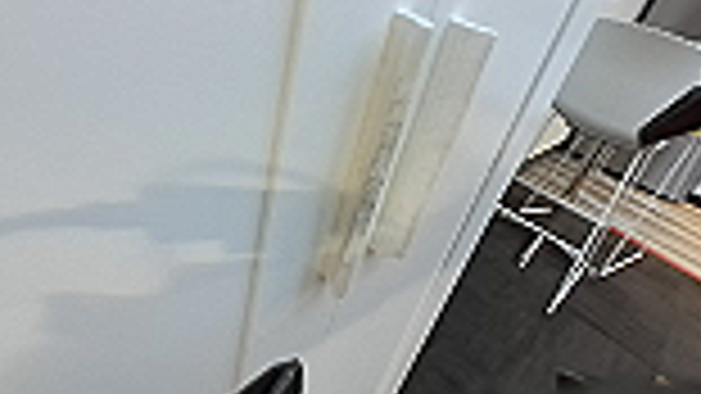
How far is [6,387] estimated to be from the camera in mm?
184

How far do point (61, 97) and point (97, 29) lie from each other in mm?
28

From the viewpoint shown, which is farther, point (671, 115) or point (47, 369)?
point (671, 115)

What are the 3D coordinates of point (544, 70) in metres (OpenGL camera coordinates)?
(0.243, 0.158, -0.507)

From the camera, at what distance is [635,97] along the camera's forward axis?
1403mm

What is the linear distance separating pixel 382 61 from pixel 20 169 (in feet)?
0.640

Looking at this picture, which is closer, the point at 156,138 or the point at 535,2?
the point at 156,138

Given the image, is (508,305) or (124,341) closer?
(124,341)

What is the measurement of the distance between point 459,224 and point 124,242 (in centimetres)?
47.6

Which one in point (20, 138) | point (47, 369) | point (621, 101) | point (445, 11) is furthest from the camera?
point (621, 101)

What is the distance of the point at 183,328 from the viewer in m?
0.256

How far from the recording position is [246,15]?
0.185m

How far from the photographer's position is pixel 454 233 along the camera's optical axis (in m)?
0.595

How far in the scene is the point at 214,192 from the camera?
0.221m

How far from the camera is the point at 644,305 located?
1.912 metres

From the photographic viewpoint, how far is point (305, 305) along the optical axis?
0.366m

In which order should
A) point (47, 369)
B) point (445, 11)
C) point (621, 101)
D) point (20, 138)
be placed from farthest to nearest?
point (621, 101) → point (445, 11) → point (47, 369) → point (20, 138)

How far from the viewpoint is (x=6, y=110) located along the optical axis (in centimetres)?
13.6

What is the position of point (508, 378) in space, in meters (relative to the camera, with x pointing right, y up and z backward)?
(0.555, -0.635, -1.400)

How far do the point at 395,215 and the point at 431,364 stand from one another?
1200mm

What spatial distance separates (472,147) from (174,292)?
1.169 ft

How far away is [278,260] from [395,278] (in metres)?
0.244

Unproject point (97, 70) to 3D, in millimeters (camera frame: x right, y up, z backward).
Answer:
(-94, 47, -151)
